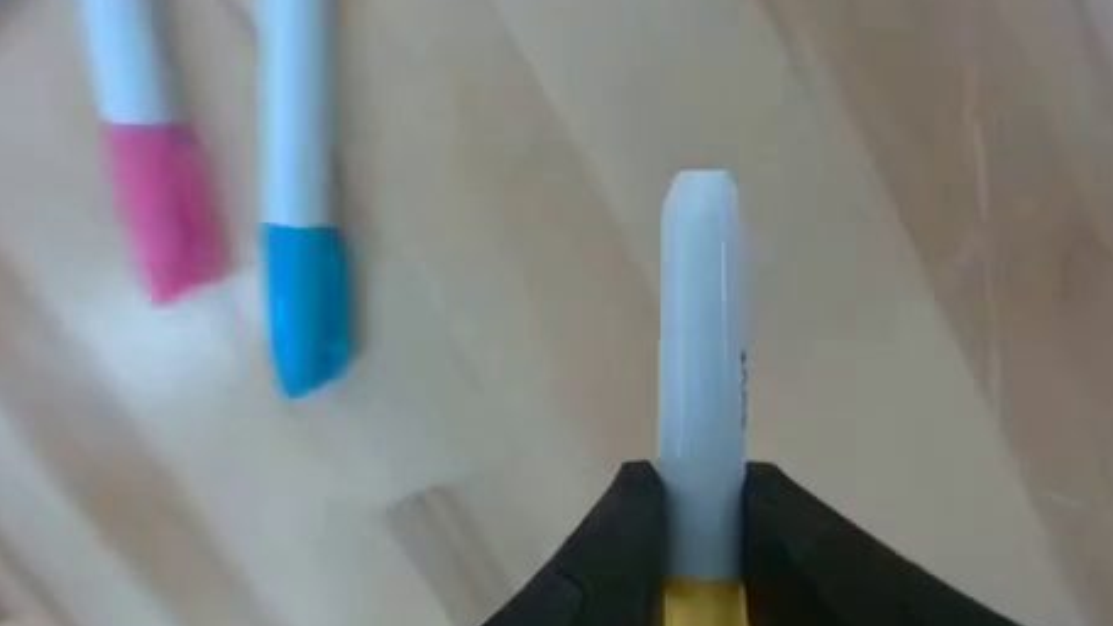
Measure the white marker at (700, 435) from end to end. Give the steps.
Actual span ≈ 5.0 cm
Edges: (700, 172), (700, 578)
Apparent span = 578 - 172 = 406 px
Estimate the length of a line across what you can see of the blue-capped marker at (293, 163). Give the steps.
Actual span ≈ 1.3 cm
Edges: (261, 165), (330, 161)
Apparent span = √((330 - 261)² + (165 - 161)²) = 69 px
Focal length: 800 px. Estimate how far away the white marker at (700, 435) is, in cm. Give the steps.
Distance from the camera = focal length × actual span / apparent span = 800 × 5.0 / 406 = 9.9 cm
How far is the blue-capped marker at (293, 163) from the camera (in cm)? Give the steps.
Distance from the camera = focal length × actual span / apparent span = 800 × 1.3 / 69 = 15.1 cm
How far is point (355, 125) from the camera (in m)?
0.15
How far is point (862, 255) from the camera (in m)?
0.13
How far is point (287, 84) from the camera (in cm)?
14.2
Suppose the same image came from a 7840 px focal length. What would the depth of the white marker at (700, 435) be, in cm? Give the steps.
Distance from the camera = focal length × actual span / apparent span = 7840 × 5.0 / 406 = 96.6 cm
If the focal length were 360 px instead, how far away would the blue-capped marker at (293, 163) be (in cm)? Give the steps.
Distance from the camera = focal length × actual span / apparent span = 360 × 1.3 / 69 = 6.8 cm
